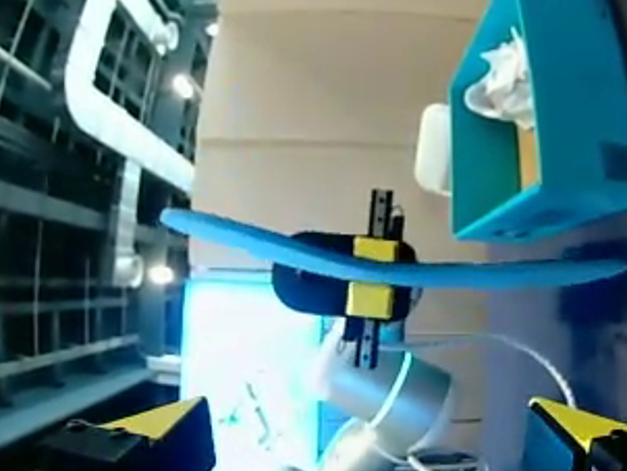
Prompt: How far does the camera sit from the spot at pixel (275,227) (centimetres)?
Response: 214 centimeters.

Prompt: Report the depth value at the spot at pixel (187,447). (in centimetres)
Response: 9 centimeters.

Prompt: Quick one: the spot at pixel (75,198) or the spot at pixel (455,299), which is farther out from the camera?
Response: The spot at pixel (75,198).

Prompt: Need the closer of the spot at pixel (426,252) and the spot at pixel (140,382) to the camera.
Response: The spot at pixel (426,252).

Prompt: Depth reading at the spot at pixel (507,229) (centimetres)?
Response: 60 centimeters.

